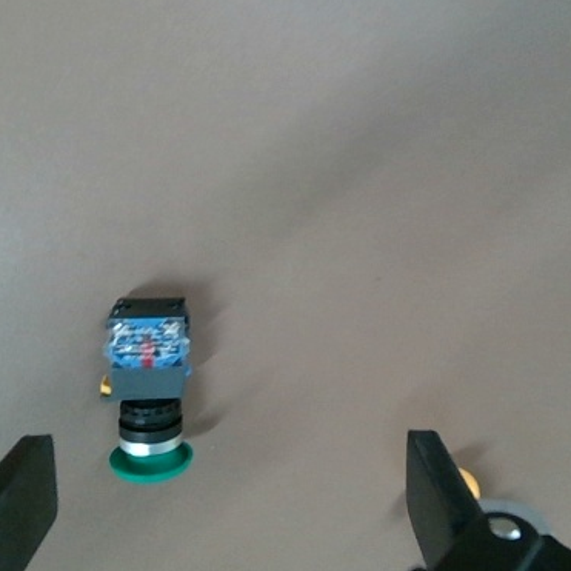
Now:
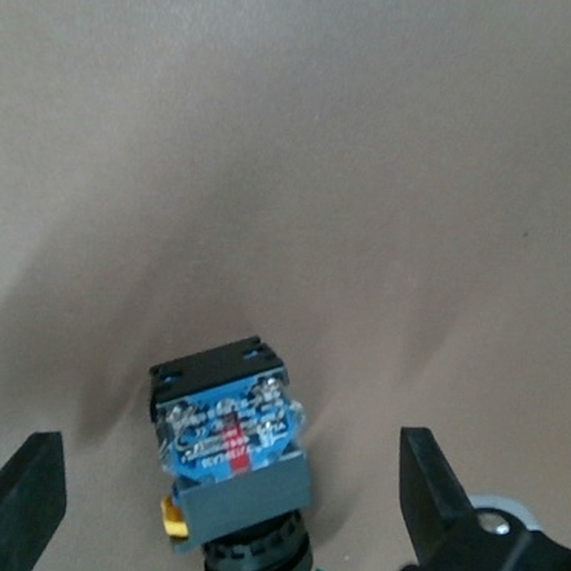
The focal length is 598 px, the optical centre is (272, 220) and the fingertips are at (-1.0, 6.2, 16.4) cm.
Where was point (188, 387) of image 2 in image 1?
[129, 314]
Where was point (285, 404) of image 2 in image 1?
[179, 338]
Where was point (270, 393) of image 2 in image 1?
[173, 329]
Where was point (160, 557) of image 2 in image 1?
[95, 402]
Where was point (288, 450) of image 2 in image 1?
[176, 364]
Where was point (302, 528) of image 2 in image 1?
[178, 412]
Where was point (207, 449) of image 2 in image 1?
[130, 350]
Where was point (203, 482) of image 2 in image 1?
[124, 367]
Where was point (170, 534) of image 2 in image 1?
[101, 391]
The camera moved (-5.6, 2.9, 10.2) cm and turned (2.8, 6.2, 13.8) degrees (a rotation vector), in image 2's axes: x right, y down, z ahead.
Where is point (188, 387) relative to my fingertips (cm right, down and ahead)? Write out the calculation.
In image 1: (129, 314)
Lens distortion: small
Without the rotation = (129, 314) rotated by (-2.8, -6.2, -13.8) degrees = (89, 388)
Parallax in x = 89 − 188 = -99 px
Pixels from centre = 89 − 272 = -183 px
Depth = (focal length × move right − pixels from centre × move ahead) ÷ parallax = (598 × (-5.6) − (-183) × 10.2) ÷ (-99) = (-3348.8 − (-1866.6)) ÷ (-99) = -1482.2 ÷ (-99) = 15.0 cm
Right of the camera = (x − centre x) × depth ÷ focal length = (188 − 272) × 15.0 ÷ 598 = -2.1 cm
Down from the camera = (y − centre y) × depth ÷ focal length = (387 − 220) × 15.0 ÷ 598 = 4.2 cm
Offset = (right, down, depth) − fingertips = (-2.1, 4.2, 15.0) − (-1.0, 6.2, 16.4) = (-1.1, -2.0, -1.4) cm
Between the fingers? no
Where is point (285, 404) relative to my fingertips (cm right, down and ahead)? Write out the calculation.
In image 1: (179, 338)
Lens distortion: small
Without the rotation = (179, 338) rotated by (-2.8, -6.2, -13.8) degrees = (146, 399)
Parallax in x = 146 − 285 = -139 px
Pixels from centre = 146 − 272 = -126 px
Depth = (focal length × move right − pixels from centre × move ahead) ÷ parallax = (598 × (-5.6) − (-126) × 10.2) ÷ (-139) = (-3348.8 − (-1285.2)) ÷ (-139) = -2063.6 ÷ (-139) = 14.8 cm
Right of the camera = (x − centre x) × depth ÷ focal length = (285 − 272) × 14.8 ÷ 598 = 0.3 cm
Down from the camera = (y − centre y) × depth ÷ focal length = (404 − 220) × 14.8 ÷ 598 = 4.6 cm
Offset = (right, down, depth) − fingertips = (0.3, 4.6, 14.8) − (-1.0, 6.2, 16.4) = (1.3, -1.6, -1.6) cm
Between the fingers? maybe
